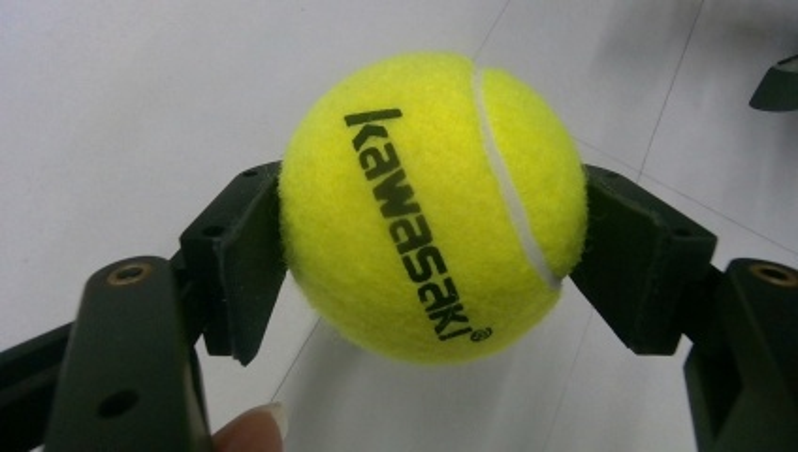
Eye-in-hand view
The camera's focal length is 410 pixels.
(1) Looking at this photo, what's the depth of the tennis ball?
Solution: It's about 3.0 in away.
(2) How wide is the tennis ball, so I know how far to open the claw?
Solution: Just about 2.6 in.
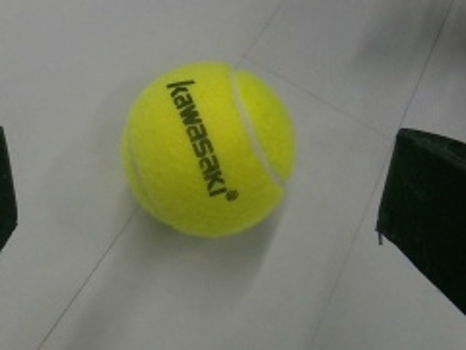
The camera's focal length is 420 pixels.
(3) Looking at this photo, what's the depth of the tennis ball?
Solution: It's about 5.3 in away.
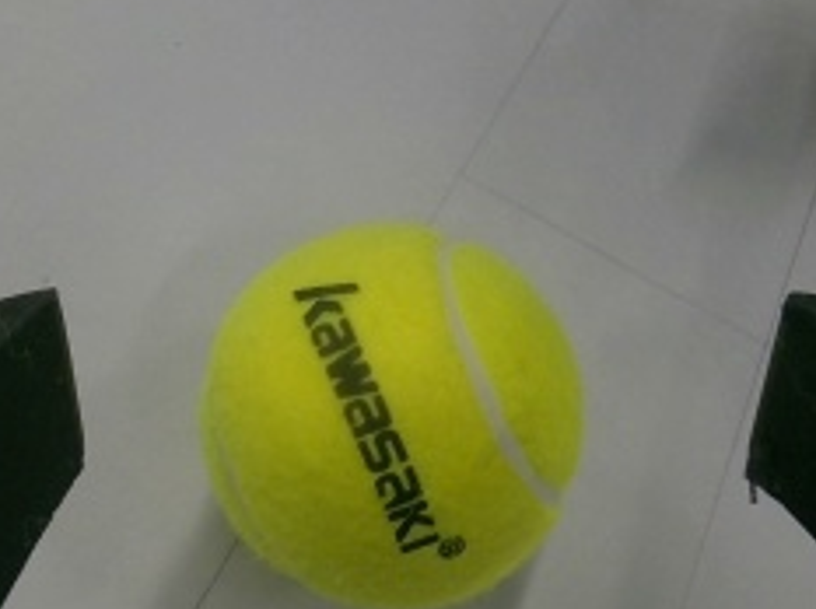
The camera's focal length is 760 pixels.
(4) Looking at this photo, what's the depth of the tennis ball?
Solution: It's about 4.1 in away.
